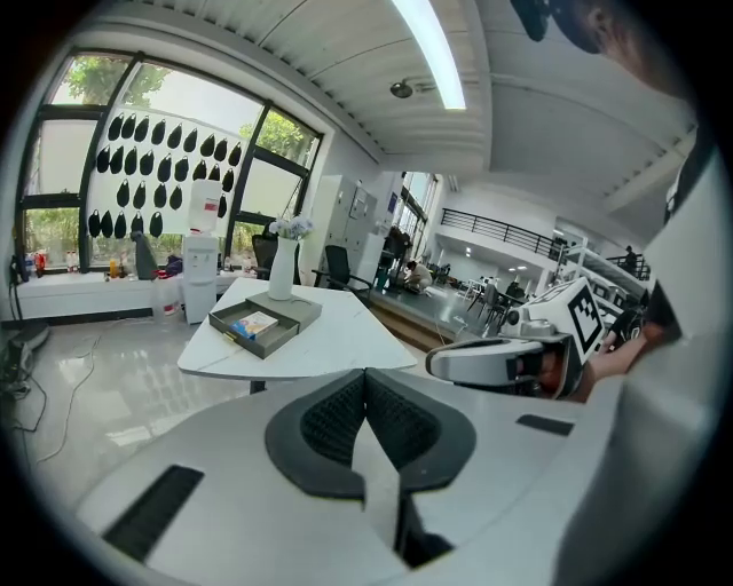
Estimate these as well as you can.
Tell me the distance from the camera to the package @ (254, 325). No need to be exact.
Around 47 centimetres.
